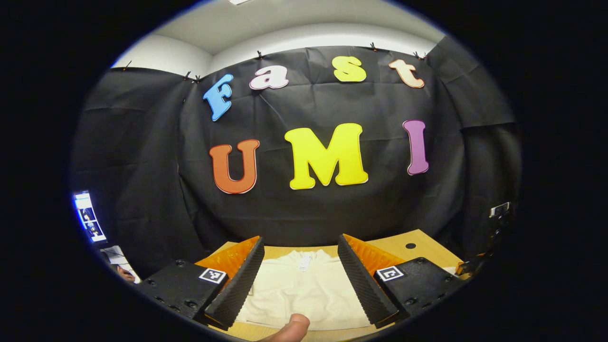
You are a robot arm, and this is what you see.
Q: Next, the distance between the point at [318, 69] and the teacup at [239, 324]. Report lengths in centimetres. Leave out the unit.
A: Not in this picture.
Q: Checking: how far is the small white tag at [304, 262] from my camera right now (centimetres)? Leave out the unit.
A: 52.6
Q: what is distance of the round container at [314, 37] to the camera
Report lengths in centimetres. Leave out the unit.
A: Not in view.
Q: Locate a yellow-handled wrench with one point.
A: No yellow-handled wrench in view.
